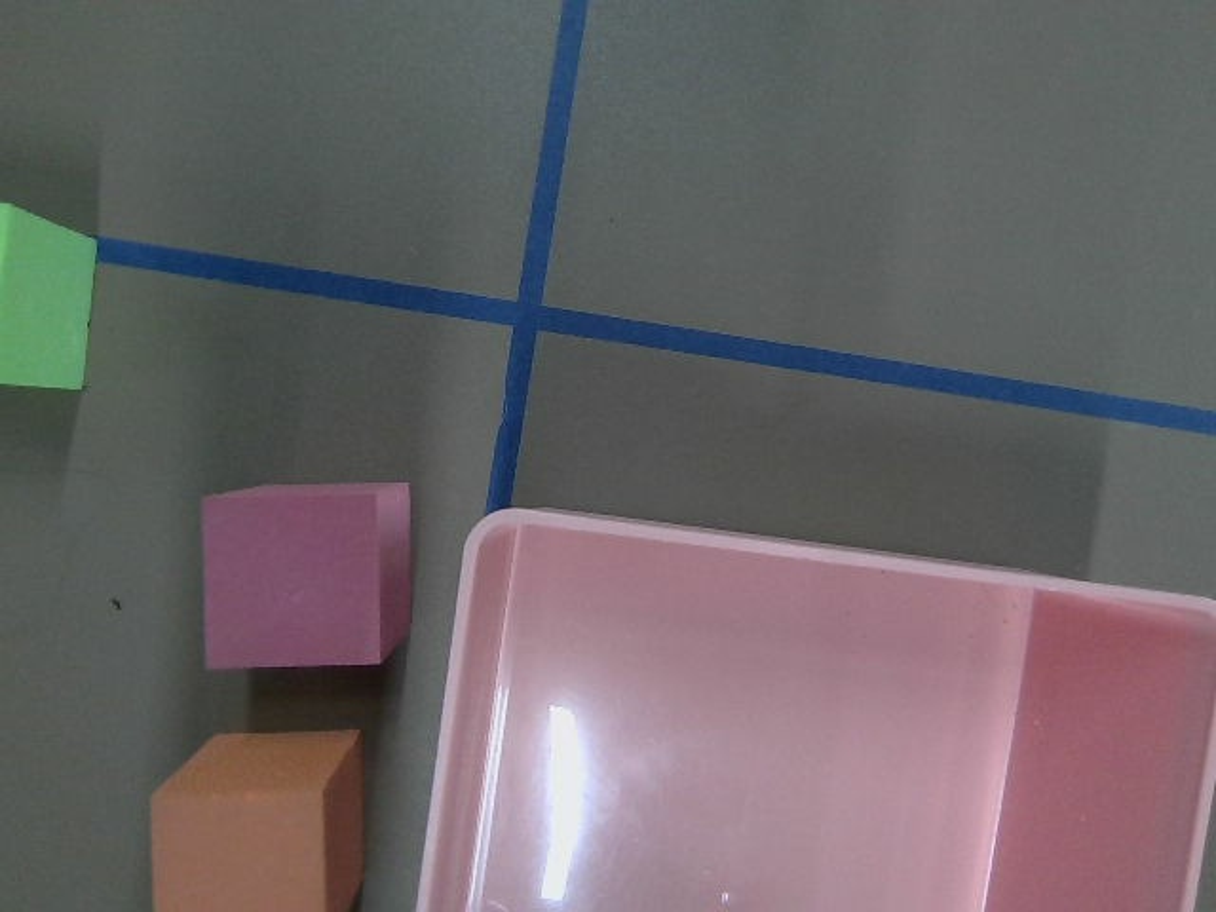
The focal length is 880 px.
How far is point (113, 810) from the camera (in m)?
0.366
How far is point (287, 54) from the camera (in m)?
0.356
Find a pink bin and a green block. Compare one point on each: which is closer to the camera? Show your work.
Pink bin: at (698, 721), depth ≈ 37.6 cm
Green block: at (48, 261), depth ≈ 32.3 cm
Depths: 32.3 < 37.6
Closer: green block
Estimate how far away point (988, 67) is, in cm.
37.1
